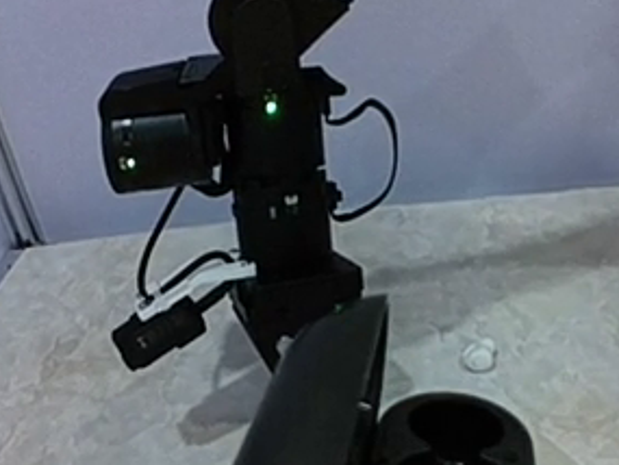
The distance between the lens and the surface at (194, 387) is 526 mm.
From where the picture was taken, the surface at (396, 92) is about 718 mm away.
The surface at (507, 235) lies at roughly 622 mm from the camera.
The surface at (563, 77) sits 684 mm from the camera.
